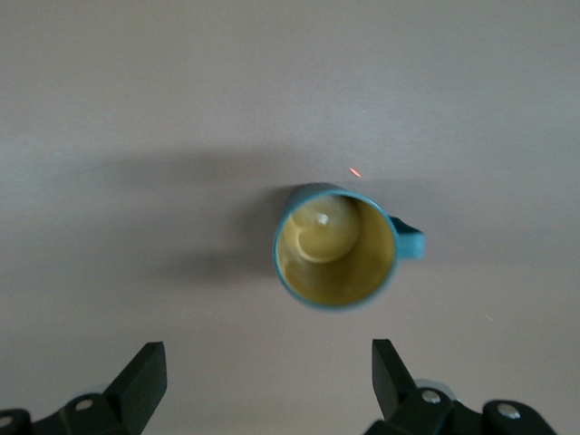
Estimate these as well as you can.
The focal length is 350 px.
The cup located at x=335, y=247 lies roughly 7 inches from the fingertips.
